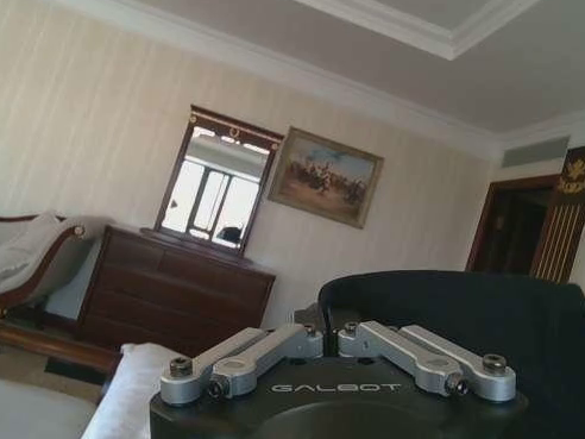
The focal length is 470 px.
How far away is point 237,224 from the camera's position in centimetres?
360.9

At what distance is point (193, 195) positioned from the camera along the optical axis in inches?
140.10

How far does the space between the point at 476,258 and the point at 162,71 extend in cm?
286.4

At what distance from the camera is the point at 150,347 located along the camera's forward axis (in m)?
1.719

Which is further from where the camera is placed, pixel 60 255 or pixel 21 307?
pixel 21 307

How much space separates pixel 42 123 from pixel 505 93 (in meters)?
3.290

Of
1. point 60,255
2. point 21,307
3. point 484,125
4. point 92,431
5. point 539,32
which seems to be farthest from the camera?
point 484,125

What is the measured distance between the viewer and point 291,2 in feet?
9.061

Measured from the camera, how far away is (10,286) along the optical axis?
273.0cm

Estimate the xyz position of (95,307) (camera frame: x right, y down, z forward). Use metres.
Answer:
(-1.268, 0.566, 3.027)

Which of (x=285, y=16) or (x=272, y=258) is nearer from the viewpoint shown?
(x=285, y=16)

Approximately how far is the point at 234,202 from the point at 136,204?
739 mm

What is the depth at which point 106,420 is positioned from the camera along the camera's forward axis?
3.802ft

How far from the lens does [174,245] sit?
312.3 cm

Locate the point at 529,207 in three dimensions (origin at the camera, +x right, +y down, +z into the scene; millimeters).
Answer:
(1758, -89, 3441)

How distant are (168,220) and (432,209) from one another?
6.941 ft

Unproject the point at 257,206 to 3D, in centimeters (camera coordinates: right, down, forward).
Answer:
(-27.2, -10.2, 362.1)

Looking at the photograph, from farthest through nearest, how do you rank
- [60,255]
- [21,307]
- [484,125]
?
[484,125] → [21,307] → [60,255]

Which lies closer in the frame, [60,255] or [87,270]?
[60,255]

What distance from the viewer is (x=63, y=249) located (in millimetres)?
2826

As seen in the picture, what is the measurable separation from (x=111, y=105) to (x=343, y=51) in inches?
69.41

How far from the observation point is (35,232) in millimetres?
3071

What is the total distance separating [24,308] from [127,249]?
0.946 m
